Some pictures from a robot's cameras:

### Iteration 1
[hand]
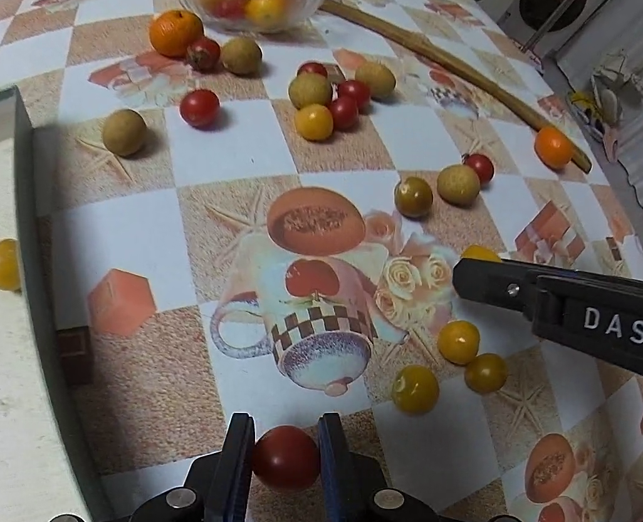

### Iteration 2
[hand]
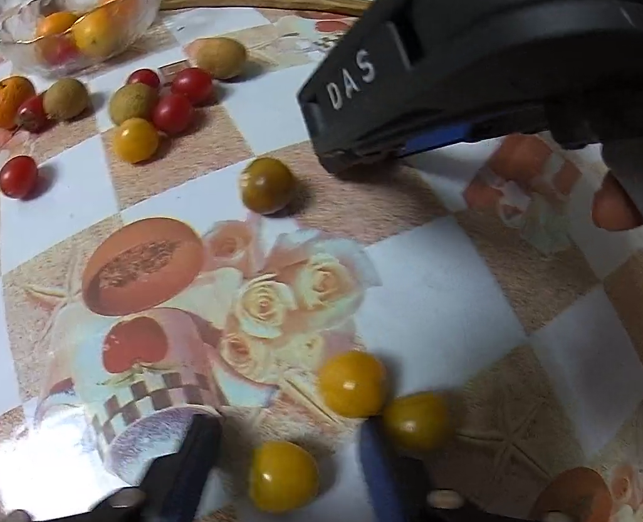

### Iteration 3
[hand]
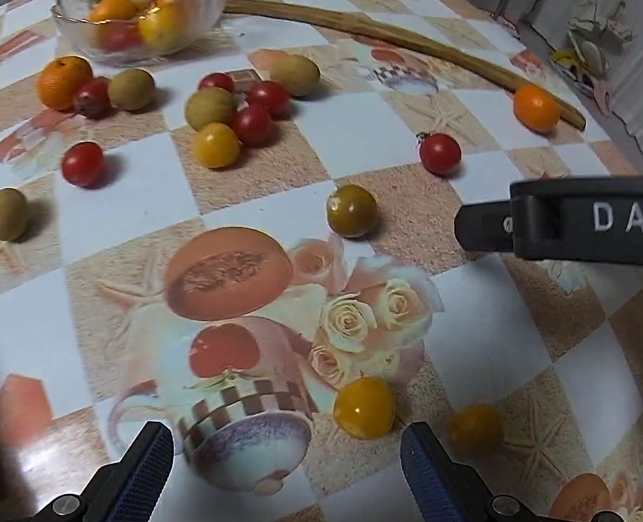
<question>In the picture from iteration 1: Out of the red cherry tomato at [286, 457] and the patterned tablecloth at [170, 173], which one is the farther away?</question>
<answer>patterned tablecloth</answer>
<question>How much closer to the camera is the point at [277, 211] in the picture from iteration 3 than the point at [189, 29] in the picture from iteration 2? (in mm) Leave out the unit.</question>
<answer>61</answer>
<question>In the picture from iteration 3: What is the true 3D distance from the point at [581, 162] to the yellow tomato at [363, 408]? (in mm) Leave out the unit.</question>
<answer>280</answer>
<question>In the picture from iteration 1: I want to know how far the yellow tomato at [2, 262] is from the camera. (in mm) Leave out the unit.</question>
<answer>121</answer>
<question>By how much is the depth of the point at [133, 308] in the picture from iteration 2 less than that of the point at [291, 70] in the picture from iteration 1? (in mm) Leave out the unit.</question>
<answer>119</answer>
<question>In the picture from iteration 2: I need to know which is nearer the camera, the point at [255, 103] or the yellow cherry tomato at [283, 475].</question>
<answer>yellow cherry tomato at [283, 475]</answer>
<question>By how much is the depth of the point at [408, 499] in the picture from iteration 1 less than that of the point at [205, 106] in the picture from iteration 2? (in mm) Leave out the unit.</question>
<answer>119</answer>
